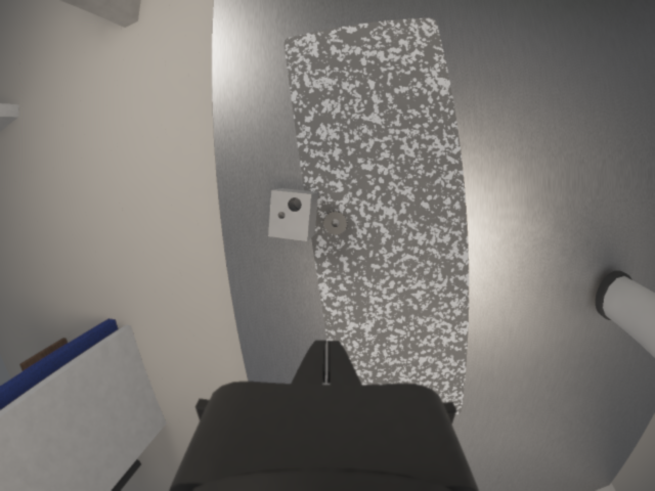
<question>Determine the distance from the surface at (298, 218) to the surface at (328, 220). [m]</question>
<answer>0.053</answer>
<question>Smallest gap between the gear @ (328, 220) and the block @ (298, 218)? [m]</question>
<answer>0.012</answer>
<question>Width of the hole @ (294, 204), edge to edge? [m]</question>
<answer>0.019</answer>
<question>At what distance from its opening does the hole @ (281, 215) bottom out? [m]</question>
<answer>0.015</answer>
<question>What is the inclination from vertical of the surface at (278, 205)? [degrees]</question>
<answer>90</answer>
